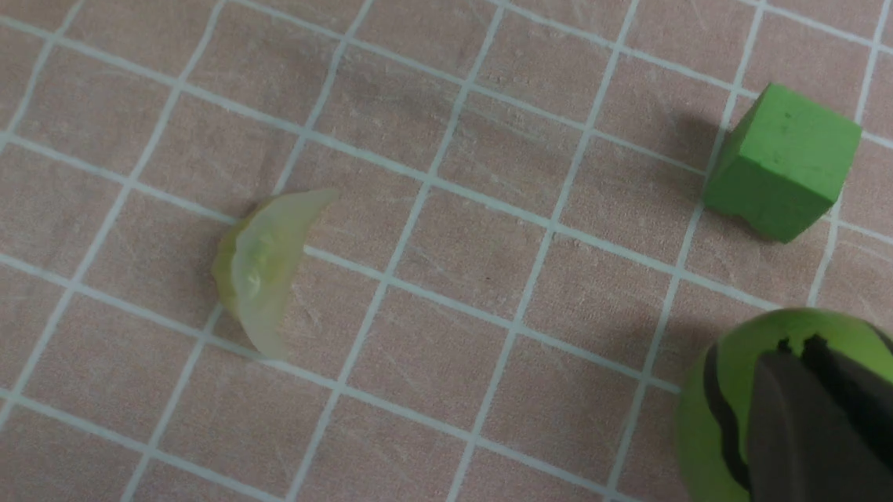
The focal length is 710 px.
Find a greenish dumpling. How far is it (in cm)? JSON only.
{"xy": [262, 271], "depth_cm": 22.6}
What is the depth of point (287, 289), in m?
0.246
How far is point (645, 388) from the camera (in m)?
0.247
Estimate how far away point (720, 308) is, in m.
0.256
